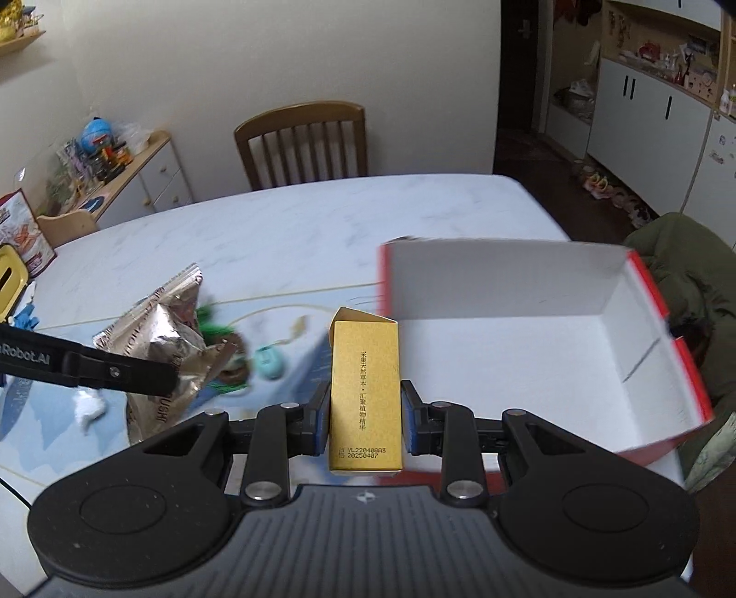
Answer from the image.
A gripper closing on the box at pixel <366, 391> needs an opening of about 2.5 centimeters.
Relative to the camera, the box at pixel <366, 391> sits at a depth of 12.1 centimeters.
